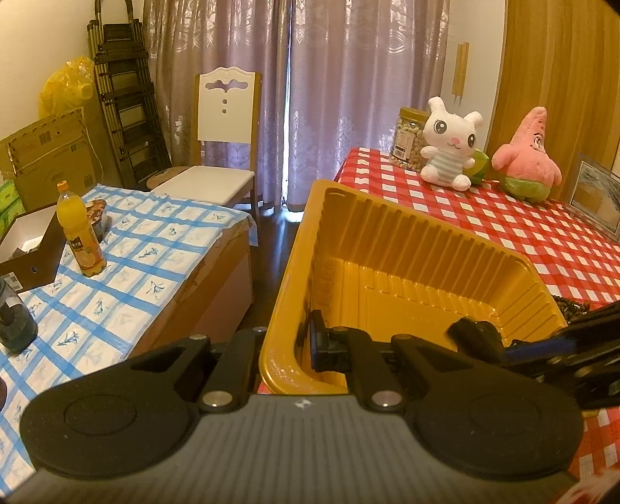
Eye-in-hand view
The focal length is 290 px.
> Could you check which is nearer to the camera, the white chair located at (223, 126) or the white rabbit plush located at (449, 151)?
The white rabbit plush.
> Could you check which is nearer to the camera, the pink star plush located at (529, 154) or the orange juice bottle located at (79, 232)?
The pink star plush.
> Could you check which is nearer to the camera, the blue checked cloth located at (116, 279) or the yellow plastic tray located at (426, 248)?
The yellow plastic tray.
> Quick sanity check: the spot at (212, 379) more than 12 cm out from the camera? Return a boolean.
False
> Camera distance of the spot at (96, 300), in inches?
23.0 in.
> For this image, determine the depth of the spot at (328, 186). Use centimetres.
24.7 cm.
